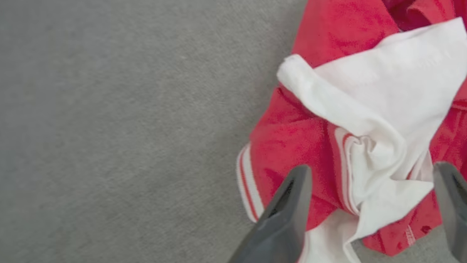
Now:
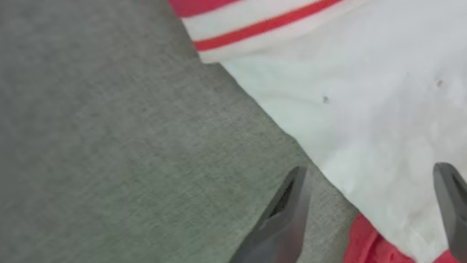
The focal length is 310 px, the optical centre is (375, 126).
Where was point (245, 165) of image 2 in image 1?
[270, 34]
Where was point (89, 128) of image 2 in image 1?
[193, 15]
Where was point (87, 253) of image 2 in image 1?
[189, 72]
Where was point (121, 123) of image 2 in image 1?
[208, 13]
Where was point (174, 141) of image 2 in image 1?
[234, 21]
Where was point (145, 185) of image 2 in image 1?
[219, 41]
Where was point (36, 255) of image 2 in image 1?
[163, 72]
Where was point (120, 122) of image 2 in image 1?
[208, 12]
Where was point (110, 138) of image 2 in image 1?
[202, 19]
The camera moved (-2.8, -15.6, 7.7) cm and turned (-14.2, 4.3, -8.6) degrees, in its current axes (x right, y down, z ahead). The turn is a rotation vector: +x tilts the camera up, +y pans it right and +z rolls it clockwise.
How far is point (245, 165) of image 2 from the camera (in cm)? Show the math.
Same point in image 1: (270, 34)
Lens distortion: small
With the camera's turn undone = (270, 34) rotated by (14.2, -4.3, 8.6) degrees = (252, -82)
Parallax in y = -82 − 165 = -247 px
Pixels from centre = -82 − 126 = -208 px
Depth = (focal length × move down − pixels from centre × move ahead) / parallax = (310 × (-15.6) − (-208) × 7.7) / (-247) = (-4836 − (-1601.6)) / (-247) = -3234.4 / (-247) = 13.1 cm
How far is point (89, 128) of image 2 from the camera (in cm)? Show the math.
Same point in image 1: (193, 15)
Lens distortion: too large to triangulate
Depth by eye ≈ 11.0 cm
